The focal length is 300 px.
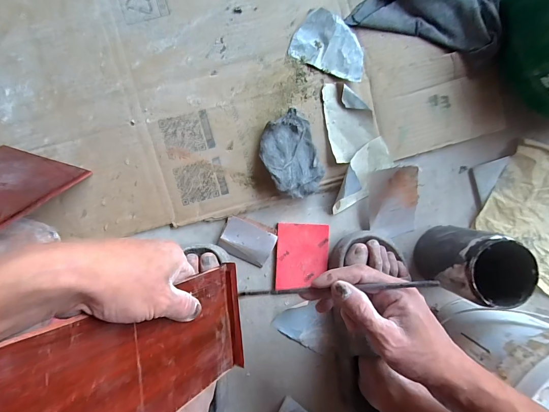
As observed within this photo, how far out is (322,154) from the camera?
0.423 metres

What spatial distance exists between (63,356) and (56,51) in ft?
1.198

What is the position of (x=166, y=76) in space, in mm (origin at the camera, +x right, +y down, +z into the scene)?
(-140, -169, 393)

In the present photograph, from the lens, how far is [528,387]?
29.5cm

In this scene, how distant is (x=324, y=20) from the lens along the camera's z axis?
1.317 feet

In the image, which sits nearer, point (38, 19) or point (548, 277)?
point (38, 19)

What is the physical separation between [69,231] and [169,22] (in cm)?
30.2

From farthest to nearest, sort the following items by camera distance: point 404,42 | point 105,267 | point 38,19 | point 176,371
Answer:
point 404,42 → point 38,19 → point 176,371 → point 105,267

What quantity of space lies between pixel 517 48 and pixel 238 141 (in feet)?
1.310

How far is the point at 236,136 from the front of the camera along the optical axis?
0.409 m

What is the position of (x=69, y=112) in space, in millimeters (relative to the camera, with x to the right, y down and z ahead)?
(-260, -119, 383)

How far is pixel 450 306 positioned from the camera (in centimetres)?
45.1

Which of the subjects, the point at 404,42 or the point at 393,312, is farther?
the point at 404,42

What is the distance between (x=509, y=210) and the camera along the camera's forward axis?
0.448 meters

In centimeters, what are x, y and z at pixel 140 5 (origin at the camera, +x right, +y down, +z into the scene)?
(-17.0, -25.3, 38.1)

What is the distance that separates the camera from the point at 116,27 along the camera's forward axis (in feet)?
1.246

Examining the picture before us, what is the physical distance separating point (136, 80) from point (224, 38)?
128 millimetres

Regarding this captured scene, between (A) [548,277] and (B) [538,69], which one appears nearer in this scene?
(B) [538,69]

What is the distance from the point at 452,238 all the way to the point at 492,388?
0.182 m

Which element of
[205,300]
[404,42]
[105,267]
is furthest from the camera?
[404,42]

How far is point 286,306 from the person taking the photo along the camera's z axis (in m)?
0.440

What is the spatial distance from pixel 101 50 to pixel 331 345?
50.7 cm

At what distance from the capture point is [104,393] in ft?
0.709
